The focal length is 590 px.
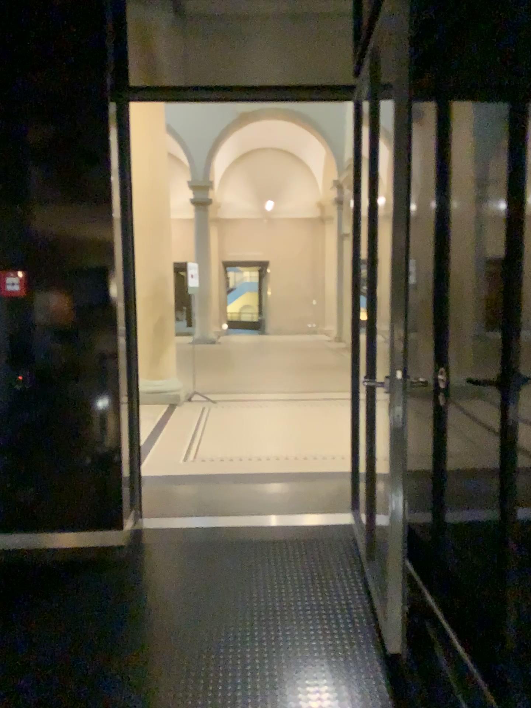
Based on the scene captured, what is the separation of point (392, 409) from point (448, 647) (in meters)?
0.94

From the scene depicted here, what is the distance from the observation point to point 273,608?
8.78ft

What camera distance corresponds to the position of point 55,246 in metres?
3.12

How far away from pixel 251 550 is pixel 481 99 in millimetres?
2446

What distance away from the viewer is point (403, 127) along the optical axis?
6.84 ft

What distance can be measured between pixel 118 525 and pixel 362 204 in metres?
2.20

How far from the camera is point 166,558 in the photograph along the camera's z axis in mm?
3127

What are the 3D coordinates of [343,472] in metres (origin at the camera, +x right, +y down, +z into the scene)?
(0.61, 0.98, 4.52)

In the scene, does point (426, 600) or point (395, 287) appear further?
point (426, 600)

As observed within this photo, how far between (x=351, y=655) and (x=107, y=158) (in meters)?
2.63

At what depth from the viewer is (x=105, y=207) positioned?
3.12 meters

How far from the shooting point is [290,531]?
343 cm

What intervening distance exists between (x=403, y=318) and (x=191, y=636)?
159cm

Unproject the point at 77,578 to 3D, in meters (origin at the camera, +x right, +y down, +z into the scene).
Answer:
(-0.92, 1.14, 2.90)

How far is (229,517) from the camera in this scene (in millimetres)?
3666

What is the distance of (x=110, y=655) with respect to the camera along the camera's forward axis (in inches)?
92.7

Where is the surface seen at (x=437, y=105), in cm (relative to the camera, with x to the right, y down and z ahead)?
(63, -88, 213)

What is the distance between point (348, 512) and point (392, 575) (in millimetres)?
1343

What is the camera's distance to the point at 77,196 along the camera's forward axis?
122 inches
